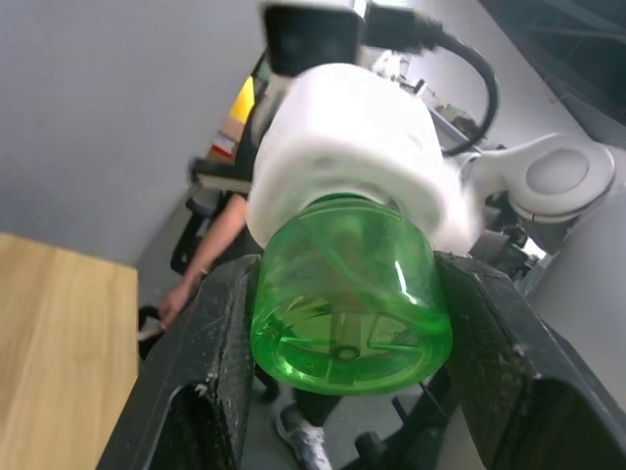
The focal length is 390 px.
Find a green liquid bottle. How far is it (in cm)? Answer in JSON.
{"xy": [345, 299], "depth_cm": 7.8}
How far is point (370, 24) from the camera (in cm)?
16.8
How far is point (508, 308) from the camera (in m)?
0.068
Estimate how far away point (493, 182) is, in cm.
30.4
